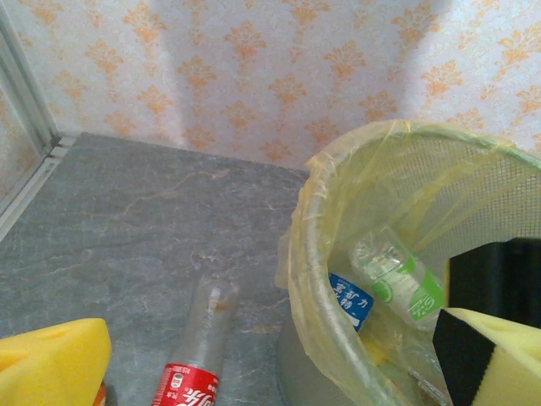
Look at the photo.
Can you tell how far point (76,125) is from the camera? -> 24.1 in
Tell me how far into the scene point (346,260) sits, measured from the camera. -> 15.8 in
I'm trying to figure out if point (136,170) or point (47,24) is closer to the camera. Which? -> Point (47,24)
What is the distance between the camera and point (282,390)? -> 15.5 in
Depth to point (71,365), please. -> 3.1 in
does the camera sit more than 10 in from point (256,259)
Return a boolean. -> True
